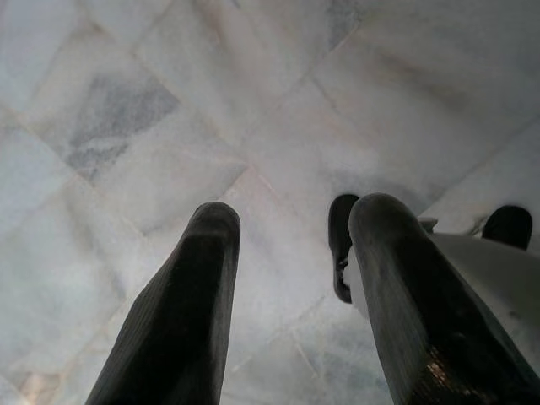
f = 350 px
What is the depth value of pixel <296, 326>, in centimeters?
roughly 64.1 centimeters

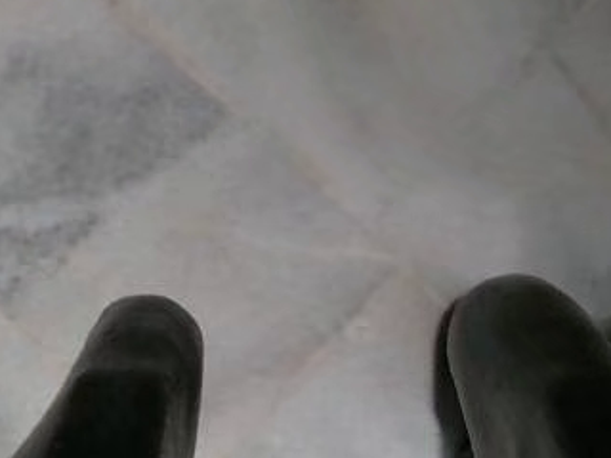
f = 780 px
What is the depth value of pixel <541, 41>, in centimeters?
roughly 60.4 centimeters

